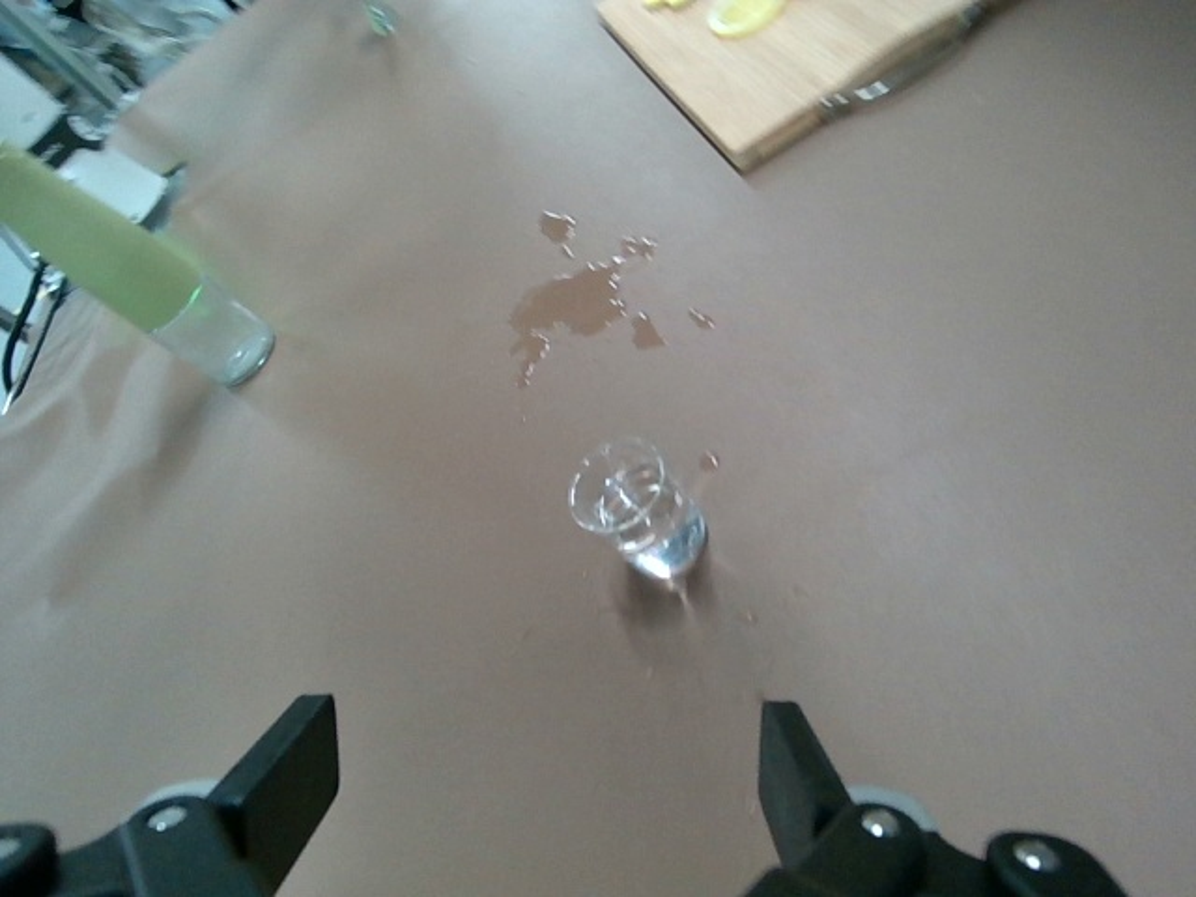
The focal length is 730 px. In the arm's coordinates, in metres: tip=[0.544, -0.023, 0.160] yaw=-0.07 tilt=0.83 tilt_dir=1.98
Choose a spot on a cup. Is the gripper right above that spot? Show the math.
Cup: at (638, 505)
Spot straight below the gripper: (764, 806)
Offset right in the picture: about -0.046 m
Offset up in the picture: about 0.149 m
Picture right, in the arm's axes = (cos(yaw), sin(yaw)) = (cos(-0.07), sin(-0.07)) = (0.998, -0.070)
Picture up, in the arm's axes = (-sin(yaw), cos(yaw)) = (0.070, 0.998)
Move = offset right * picture right + offset up * picture up = -0.046 * (0.998, -0.070) + 0.149 * (0.070, 0.998) = (-0.035, 0.152) m
Target = tip + move = (0.544, -0.023) + (-0.035, 0.152) = (0.509, 0.129) m
Distance to move = sqrt((-0.035)^2 + 0.152^2) = 0.156 m
Lined up (within 0.02 m)? 0.156 >= 0.02, so no
